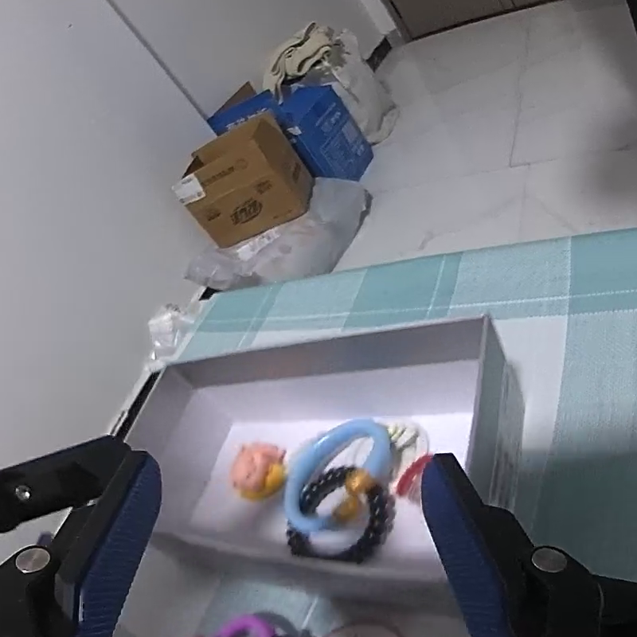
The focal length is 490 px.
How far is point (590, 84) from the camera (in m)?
1.072
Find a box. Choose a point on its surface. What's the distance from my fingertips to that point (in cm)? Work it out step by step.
Where the fingertips would meet: pixel (297, 467), depth ≈ 12.9 cm
Box: pixel (247, 181), depth ≈ 109.6 cm
Ahead = object depth − fingertip depth = 109.6 − 12.9 = 96.7 cm
Right of the fingertips ≈ -10.8 cm
Down from the fingertips ≈ -38.6 cm
Distance = √(ahead² + right² + down²) = √(96.7² + (-10.8)² + (-38.6)²) = 104.7 cm
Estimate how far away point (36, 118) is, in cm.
93.3
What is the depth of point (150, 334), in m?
1.173
